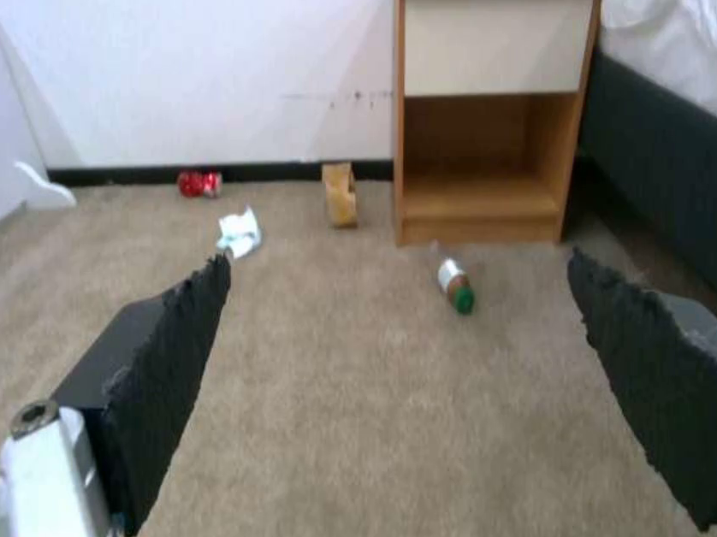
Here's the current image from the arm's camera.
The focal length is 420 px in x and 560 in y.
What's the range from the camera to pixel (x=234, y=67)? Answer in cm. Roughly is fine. The camera is 116 cm from pixel (x=234, y=67).
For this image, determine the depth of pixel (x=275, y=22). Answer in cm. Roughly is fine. Close to 111 cm.
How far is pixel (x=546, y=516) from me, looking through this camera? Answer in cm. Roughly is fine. It's roughly 53 cm from the lens.
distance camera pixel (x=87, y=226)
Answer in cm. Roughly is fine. I'd estimate 114 cm.
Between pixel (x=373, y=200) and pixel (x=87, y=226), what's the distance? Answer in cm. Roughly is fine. About 78 cm apart.
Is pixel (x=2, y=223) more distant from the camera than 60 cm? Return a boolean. True
